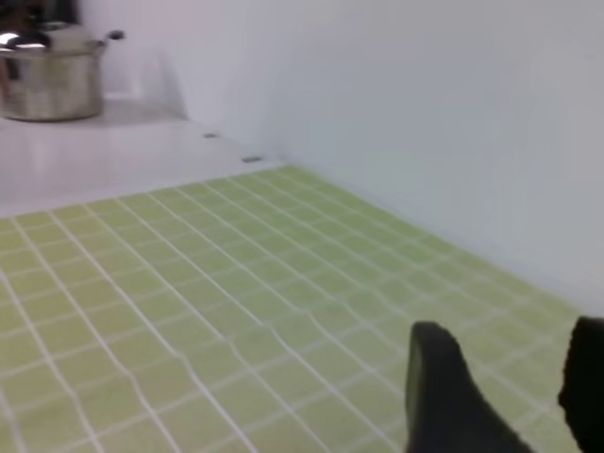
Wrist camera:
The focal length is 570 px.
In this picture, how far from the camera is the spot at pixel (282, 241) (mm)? 622 mm
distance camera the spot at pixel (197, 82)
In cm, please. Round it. 105 cm
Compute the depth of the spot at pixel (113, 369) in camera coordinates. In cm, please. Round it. 42 cm
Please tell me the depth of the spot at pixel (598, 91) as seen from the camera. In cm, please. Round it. 48 cm
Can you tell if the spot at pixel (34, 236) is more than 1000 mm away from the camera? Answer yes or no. No
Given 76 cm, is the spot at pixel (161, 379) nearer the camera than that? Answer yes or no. Yes
